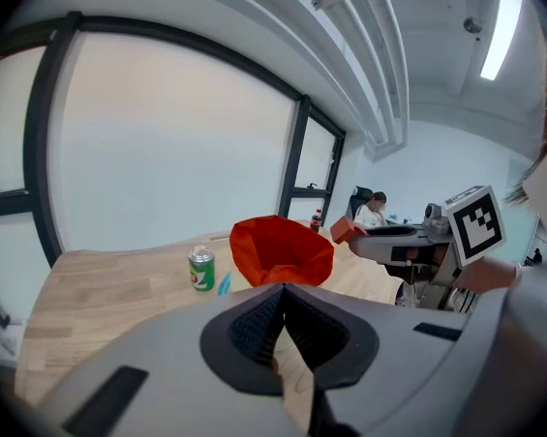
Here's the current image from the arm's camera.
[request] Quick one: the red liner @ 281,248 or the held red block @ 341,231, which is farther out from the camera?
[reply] It would be the red liner.
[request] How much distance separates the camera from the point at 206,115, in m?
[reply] About 0.712 m.
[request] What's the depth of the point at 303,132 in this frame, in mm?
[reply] Close to 1175 mm.
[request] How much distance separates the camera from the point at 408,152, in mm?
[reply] 1742 mm, roughly.
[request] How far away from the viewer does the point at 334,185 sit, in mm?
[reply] Somewhere near 1884 mm.
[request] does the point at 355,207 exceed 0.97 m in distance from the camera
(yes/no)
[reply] Yes
